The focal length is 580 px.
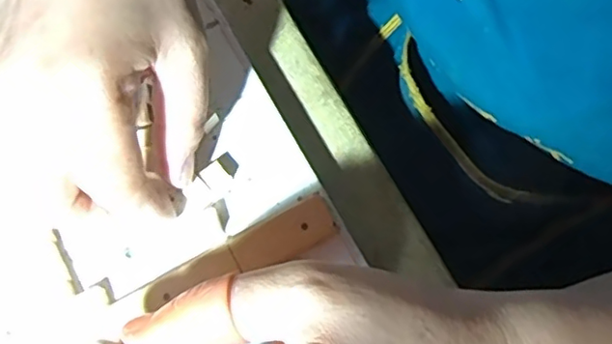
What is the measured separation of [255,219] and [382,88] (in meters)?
0.17

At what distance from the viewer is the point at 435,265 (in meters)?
0.27

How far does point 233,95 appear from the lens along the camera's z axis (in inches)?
11.19

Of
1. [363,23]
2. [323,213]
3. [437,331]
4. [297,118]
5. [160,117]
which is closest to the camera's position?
[437,331]

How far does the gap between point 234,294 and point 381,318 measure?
4.7 centimetres

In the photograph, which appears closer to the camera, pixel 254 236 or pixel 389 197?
pixel 254 236

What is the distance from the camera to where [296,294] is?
183 mm

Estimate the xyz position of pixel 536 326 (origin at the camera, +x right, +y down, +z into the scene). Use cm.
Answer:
(7.9, 5.3, 19.9)

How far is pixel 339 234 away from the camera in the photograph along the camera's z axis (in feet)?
0.84

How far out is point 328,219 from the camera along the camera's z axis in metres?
0.25

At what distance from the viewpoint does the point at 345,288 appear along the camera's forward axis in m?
0.18

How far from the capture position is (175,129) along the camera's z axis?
9.19 inches

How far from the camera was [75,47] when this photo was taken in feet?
0.61

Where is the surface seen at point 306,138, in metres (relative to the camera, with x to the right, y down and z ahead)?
(0.000, -0.017, 0.294)

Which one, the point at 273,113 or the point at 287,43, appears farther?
the point at 287,43

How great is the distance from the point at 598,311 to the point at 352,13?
27.1 cm

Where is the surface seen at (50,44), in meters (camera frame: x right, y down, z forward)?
(-0.083, -0.041, 0.188)

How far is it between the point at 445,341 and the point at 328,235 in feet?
0.28

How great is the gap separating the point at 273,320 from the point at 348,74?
0.27 metres

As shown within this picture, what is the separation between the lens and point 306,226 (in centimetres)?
25.4

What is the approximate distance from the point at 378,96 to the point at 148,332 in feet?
0.85

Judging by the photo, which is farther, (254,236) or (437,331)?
(254,236)

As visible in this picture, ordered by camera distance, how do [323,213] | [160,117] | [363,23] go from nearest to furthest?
[160,117], [323,213], [363,23]
